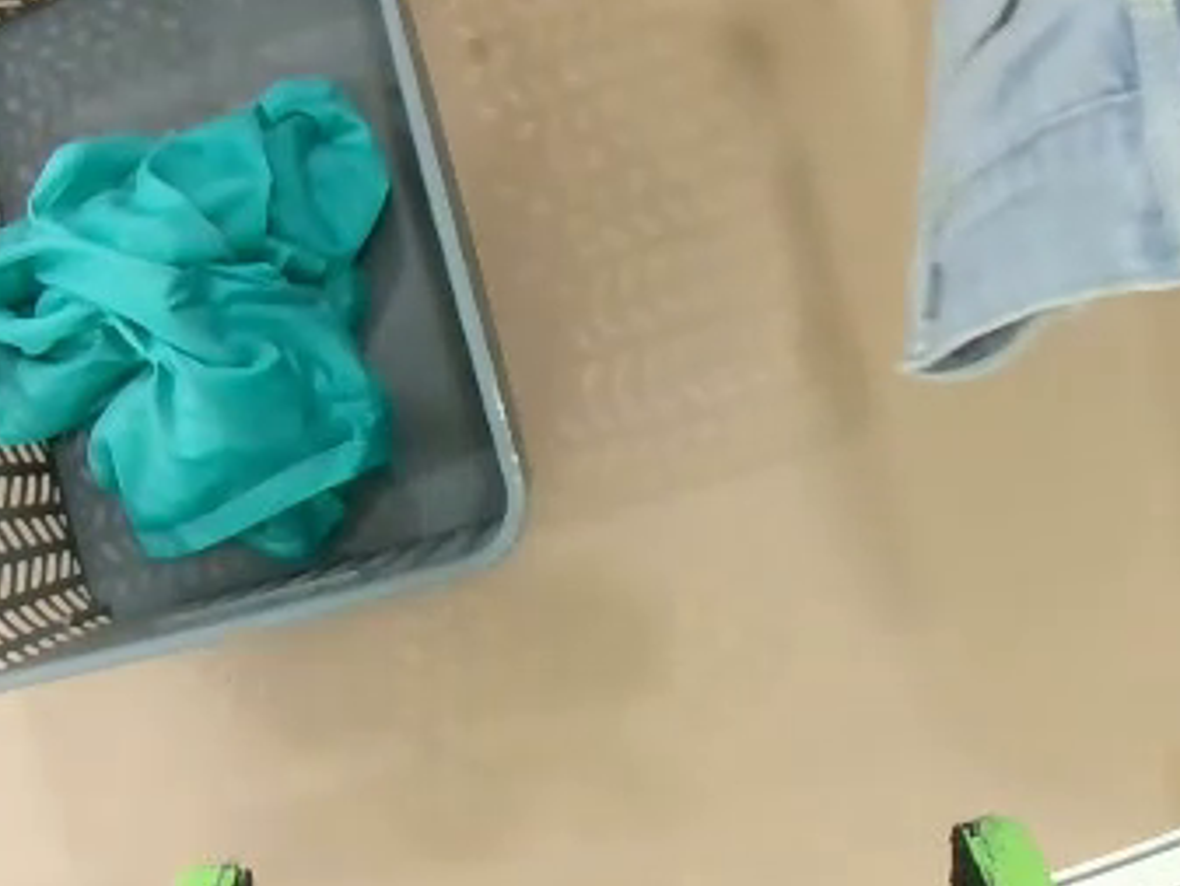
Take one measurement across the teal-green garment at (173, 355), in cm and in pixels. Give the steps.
Real span ≈ 16.1 cm
Endpoints: (173, 134), (173, 555)
Span in pixels = 555 − 134 = 421 px
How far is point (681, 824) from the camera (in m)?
0.516
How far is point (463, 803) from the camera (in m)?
0.523
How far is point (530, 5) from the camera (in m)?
0.516
